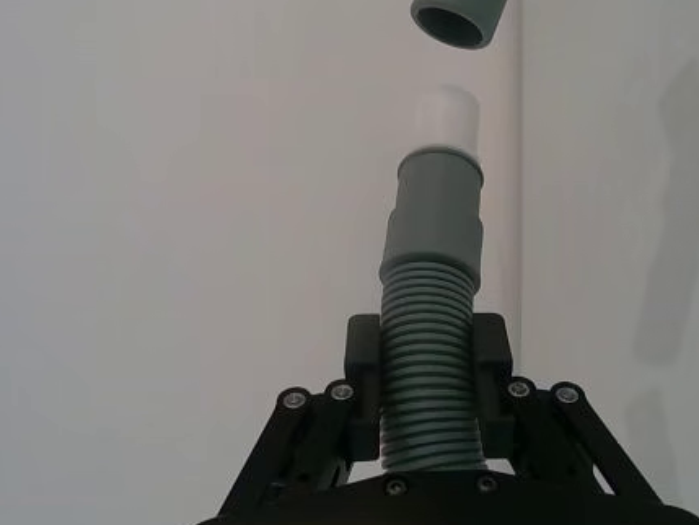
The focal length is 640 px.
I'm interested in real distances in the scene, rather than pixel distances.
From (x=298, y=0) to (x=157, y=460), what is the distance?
351 millimetres

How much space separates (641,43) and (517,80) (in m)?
0.120

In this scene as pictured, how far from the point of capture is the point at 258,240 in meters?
0.440

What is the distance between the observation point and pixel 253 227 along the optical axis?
1.451 ft

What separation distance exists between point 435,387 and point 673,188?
0.632 feet

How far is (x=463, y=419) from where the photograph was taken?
149 millimetres

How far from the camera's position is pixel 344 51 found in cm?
50.3

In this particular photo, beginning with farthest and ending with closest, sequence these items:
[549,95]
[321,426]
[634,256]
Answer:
[549,95]
[634,256]
[321,426]

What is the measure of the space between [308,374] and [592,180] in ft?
0.702

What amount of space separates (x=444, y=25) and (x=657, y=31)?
0.194 meters

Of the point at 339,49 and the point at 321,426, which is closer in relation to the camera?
the point at 321,426

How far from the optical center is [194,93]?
464 millimetres

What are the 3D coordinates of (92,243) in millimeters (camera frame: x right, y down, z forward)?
(-164, -12, 427)

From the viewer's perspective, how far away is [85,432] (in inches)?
15.85

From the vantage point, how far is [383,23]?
512 mm

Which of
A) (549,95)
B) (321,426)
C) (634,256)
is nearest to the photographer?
(321,426)

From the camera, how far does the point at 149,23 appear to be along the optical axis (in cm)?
47.6

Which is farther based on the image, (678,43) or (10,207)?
(10,207)

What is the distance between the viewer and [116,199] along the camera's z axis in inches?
17.11

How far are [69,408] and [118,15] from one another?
27.6cm

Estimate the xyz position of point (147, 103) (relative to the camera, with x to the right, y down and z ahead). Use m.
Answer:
(-0.138, -0.110, 0.456)

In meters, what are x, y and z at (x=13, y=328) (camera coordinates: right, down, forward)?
(-0.204, 0.040, 0.409)
